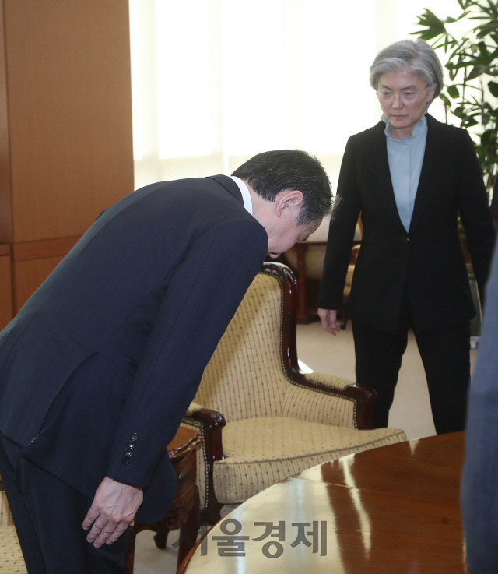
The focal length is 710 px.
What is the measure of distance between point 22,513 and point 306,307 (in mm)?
5486

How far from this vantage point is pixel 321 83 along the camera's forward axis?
739 cm

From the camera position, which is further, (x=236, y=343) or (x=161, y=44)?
(x=161, y=44)

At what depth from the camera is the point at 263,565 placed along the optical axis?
1197 millimetres

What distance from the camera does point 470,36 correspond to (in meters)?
6.86

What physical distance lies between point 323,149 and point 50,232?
13.4 ft

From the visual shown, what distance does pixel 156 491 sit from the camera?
146 cm

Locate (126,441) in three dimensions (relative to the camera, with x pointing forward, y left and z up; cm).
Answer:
(124, 22, -27)

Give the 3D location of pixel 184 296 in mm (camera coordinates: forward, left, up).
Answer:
(1250, 115, -17)

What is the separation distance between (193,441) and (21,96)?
2.50 meters

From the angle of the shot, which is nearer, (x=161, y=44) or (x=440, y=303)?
(x=440, y=303)

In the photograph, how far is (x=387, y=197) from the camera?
254cm

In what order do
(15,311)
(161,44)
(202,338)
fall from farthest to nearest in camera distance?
(161,44) > (15,311) > (202,338)

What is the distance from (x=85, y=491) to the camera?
133 centimetres

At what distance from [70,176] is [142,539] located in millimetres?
2216

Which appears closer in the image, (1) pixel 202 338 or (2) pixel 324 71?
(1) pixel 202 338

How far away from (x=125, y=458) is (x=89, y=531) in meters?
0.22

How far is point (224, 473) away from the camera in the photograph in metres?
2.34

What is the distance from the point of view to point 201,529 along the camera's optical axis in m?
2.65

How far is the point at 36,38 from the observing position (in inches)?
152

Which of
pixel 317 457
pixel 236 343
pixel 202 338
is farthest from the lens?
pixel 236 343

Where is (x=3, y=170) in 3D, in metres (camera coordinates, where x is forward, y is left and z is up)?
(3.83, 1.33, 0.63)

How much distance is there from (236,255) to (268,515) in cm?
53
